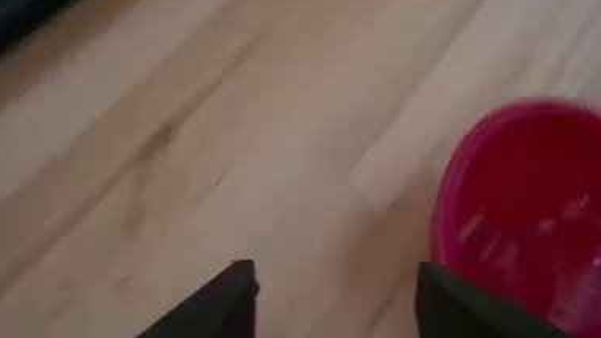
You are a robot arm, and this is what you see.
* **sideways move to the red bowl @ <568, 224>:** 10 centimetres right
* **depth of the red bowl @ <568, 224>:** 22 centimetres
